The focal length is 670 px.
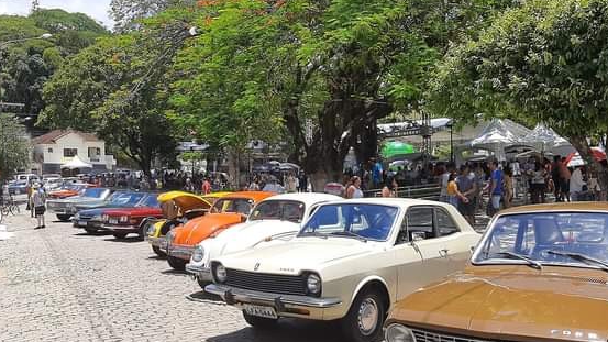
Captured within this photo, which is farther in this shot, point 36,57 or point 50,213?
point 36,57

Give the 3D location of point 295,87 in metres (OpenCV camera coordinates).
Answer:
(-0.25, -2.36, 18.94)

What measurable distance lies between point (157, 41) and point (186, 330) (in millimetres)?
17708

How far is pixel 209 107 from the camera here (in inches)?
785

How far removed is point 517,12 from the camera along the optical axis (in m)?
10.9

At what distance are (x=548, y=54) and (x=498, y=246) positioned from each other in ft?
16.6

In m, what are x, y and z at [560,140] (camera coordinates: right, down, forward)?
(10.09, -1.21, 26.15)

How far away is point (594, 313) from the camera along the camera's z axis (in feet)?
12.9

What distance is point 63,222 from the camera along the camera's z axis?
2653cm

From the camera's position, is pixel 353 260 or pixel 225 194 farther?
pixel 225 194

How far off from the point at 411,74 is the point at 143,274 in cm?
755

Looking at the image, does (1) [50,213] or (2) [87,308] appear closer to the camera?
(2) [87,308]

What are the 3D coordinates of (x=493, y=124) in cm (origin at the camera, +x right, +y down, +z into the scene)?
(737, -180, 2591)

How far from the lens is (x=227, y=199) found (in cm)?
1306

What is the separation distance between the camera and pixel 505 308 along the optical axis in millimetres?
4141

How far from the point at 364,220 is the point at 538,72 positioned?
3947mm

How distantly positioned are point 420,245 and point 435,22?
9.50 meters

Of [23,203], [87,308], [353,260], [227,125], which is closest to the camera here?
[353,260]

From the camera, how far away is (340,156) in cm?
2218

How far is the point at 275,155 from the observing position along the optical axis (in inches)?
2394

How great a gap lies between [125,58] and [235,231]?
21.9 m

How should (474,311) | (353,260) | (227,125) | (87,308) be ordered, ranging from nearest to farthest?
1. (474,311)
2. (353,260)
3. (87,308)
4. (227,125)

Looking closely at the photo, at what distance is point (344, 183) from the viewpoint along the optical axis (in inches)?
876
